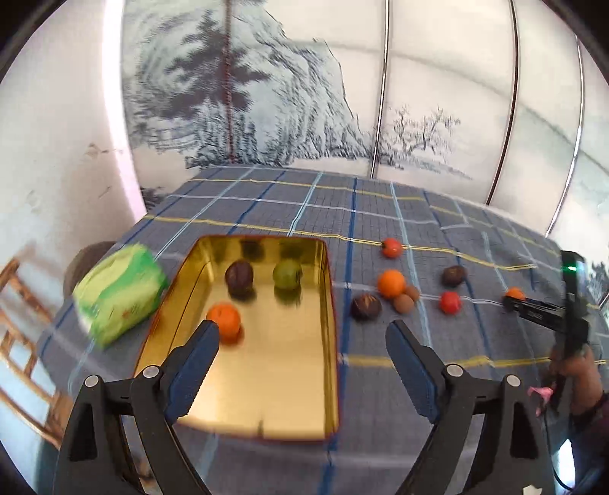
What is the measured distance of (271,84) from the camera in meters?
0.58

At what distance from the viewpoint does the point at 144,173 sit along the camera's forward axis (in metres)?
0.79

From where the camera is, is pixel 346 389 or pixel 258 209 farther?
pixel 258 209

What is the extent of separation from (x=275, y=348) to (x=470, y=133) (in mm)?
868

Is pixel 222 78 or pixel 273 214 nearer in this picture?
pixel 273 214

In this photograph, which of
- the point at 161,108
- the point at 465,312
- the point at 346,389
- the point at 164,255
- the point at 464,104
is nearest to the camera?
the point at 346,389

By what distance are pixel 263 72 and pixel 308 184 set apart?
414mm

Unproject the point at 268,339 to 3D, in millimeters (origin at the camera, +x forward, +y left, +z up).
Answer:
(245, 37, -88)

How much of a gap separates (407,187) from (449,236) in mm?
243

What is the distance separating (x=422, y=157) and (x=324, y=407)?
79.4 centimetres

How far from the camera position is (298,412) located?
183 millimetres

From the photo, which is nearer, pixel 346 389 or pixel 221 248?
pixel 346 389

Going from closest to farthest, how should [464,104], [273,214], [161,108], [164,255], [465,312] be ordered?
[465,312], [164,255], [273,214], [464,104], [161,108]

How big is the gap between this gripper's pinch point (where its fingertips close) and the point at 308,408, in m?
0.12

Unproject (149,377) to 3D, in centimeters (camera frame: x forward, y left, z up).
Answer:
(6.1, 5.3, -4.1)

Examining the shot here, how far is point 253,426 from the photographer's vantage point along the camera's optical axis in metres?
0.17

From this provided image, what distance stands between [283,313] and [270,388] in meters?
0.10

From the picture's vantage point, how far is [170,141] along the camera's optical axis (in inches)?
27.81

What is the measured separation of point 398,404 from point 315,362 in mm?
98

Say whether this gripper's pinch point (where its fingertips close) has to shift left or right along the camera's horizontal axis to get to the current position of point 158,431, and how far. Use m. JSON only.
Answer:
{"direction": "left", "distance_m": 0.038}

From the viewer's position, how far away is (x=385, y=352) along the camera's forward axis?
9.23 inches

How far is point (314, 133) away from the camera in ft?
2.26

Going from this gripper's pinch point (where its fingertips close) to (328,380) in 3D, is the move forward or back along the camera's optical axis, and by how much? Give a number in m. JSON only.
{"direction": "forward", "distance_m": 0.076}

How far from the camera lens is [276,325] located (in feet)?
0.85

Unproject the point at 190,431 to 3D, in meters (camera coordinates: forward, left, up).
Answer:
(0.155, 0.105, -0.160)

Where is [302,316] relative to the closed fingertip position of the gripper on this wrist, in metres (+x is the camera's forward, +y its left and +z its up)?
(0.140, 0.000, -0.034)

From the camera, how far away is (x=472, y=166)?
633 mm
